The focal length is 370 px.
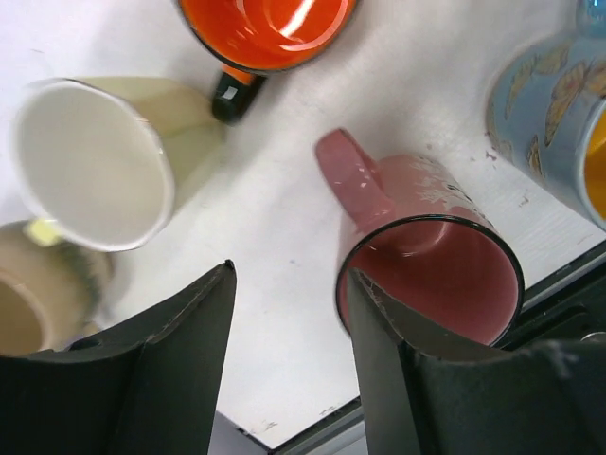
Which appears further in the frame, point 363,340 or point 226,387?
point 226,387

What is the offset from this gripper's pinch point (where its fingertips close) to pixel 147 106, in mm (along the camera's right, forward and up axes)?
(-66, 21, 75)

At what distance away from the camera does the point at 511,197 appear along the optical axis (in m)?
0.265

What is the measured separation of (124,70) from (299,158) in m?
0.139

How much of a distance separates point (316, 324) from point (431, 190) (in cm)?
19.0

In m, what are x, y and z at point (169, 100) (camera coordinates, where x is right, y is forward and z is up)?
(-0.069, 0.195, 0.069)

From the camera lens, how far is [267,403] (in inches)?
15.33

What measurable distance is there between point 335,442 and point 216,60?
1.258 ft

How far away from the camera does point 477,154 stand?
25.6 centimetres

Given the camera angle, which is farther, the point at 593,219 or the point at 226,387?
the point at 226,387

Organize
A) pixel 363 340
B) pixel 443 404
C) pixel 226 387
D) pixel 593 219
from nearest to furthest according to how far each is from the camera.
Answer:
pixel 443 404 < pixel 363 340 < pixel 593 219 < pixel 226 387

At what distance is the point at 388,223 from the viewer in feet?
0.524

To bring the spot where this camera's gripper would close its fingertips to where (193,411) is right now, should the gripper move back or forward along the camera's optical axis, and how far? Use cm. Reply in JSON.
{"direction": "back", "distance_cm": 5.0}

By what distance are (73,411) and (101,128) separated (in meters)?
0.155

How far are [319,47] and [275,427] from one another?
0.384 m

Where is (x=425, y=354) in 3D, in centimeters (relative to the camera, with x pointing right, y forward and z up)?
(2.2, 6.5, -2.1)

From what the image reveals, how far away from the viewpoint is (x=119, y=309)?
0.359 m

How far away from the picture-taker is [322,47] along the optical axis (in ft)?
0.535

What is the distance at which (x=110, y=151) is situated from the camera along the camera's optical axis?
0.185m

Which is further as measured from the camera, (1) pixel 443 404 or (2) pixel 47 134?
(2) pixel 47 134

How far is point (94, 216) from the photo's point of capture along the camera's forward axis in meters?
0.197

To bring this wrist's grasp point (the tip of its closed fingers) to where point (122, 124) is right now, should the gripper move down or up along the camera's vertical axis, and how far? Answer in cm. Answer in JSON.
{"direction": "up", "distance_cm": 6.6}

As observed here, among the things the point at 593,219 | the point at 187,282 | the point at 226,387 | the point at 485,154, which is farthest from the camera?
the point at 226,387

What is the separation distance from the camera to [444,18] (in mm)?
224

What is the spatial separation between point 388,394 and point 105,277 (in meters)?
0.299

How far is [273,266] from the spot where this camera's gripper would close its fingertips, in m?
0.167

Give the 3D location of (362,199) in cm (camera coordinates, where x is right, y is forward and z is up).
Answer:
(2.7, 16.6, 1.4)
